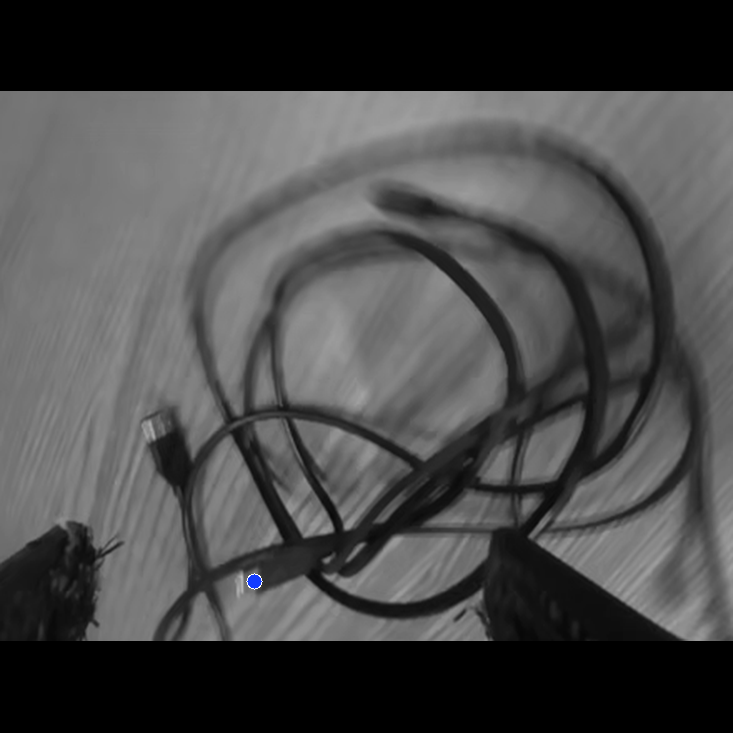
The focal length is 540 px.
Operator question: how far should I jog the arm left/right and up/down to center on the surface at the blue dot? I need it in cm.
Needs 2.5cm left and 16.1cm down to point at the surface at the blue dot.
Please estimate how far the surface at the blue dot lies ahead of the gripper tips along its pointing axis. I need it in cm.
Estimated 14.2cm.
